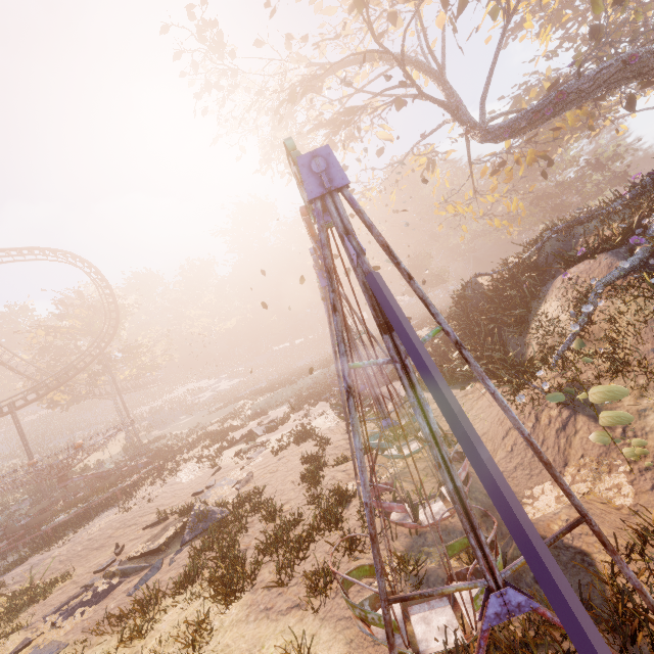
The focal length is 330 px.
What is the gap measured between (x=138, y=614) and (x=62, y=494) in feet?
74.3

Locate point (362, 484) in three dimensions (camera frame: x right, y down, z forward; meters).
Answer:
(0.33, 1.48, 3.06)

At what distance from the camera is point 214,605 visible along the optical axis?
730 cm

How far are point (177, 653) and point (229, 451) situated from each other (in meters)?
15.5

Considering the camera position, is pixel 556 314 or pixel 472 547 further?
pixel 556 314

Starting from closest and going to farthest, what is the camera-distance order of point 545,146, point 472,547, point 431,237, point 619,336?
point 472,547 < point 619,336 < point 545,146 < point 431,237

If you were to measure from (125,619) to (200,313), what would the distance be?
67.6m

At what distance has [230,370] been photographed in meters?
75.1

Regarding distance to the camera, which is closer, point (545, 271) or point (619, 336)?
point (619, 336)

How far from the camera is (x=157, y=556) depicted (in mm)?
10727

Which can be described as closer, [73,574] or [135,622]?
[135,622]

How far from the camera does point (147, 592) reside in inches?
330

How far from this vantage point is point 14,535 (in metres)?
18.8

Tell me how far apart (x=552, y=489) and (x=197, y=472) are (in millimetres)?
17782

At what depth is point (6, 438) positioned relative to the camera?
57.7 m

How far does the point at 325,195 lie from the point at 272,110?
2414cm

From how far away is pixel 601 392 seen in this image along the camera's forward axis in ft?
18.5

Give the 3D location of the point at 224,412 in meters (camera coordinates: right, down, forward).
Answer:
(-11.79, 9.79, 37.53)

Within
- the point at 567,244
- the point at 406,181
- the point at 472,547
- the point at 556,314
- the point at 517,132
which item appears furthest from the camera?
the point at 406,181

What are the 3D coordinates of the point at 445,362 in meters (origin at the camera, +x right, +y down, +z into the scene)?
(6.32, 1.89, 17.50)

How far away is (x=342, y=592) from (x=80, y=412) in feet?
280

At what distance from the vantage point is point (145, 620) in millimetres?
7238

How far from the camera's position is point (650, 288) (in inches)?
346
